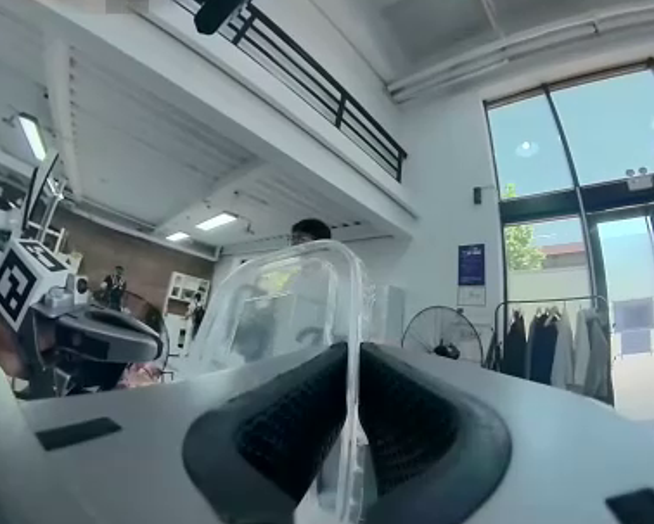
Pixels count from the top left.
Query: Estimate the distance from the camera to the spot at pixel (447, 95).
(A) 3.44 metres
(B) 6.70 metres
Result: A
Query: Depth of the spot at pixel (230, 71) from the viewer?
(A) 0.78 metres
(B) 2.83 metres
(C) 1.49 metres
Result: C
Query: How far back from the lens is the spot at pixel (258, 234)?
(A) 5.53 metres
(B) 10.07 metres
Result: A
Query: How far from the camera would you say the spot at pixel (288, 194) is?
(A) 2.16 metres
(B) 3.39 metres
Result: B
